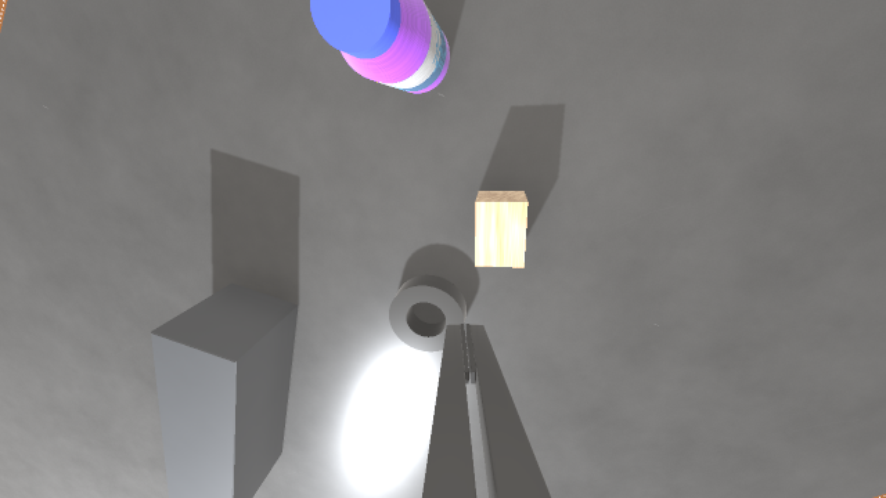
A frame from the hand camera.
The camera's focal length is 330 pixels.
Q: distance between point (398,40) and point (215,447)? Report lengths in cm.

32

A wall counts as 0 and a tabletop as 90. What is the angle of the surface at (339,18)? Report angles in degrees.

90

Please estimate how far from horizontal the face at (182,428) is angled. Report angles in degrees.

0

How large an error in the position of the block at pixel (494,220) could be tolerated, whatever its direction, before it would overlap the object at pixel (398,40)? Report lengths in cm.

7

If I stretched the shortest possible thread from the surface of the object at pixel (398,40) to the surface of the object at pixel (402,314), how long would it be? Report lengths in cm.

13

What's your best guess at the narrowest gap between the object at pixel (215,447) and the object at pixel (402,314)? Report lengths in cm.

9

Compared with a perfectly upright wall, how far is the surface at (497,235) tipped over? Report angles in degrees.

90

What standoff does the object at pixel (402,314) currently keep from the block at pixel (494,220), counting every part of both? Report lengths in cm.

4

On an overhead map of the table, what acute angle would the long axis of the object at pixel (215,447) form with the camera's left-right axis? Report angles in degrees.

75

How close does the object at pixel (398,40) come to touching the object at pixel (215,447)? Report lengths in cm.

20

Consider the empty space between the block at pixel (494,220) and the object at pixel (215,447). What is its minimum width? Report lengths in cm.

17

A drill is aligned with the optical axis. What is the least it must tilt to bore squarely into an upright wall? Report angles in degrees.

67

